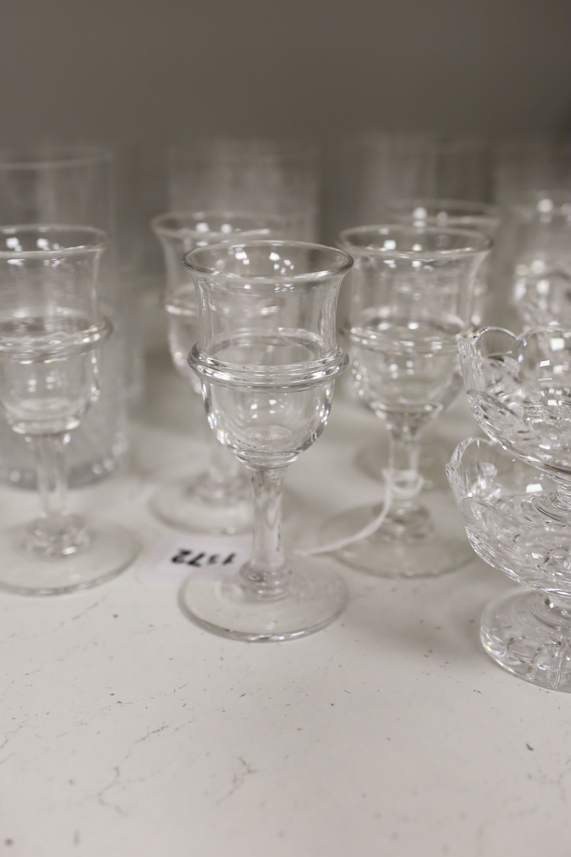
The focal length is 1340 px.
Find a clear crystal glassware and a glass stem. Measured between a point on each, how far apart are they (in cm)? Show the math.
Clear crystal glassware: at (266, 419), depth ≈ 46.6 cm
Glass stem: at (267, 536), depth ≈ 49.5 cm
Offset across the image ≈ 4.3 cm
Depth offset = 49.5 − 46.6 = 2.9 cm
Distance = √(offset across the image² + depth offset²) = √(4.3² + 2.9²) = 5.2 cm
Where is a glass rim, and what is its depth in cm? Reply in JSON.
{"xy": [266, 276], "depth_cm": 45.7}
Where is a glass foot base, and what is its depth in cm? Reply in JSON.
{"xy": [265, 614], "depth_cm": 48.9}
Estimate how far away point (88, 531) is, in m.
0.551
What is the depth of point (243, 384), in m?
0.446
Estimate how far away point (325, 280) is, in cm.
44.7
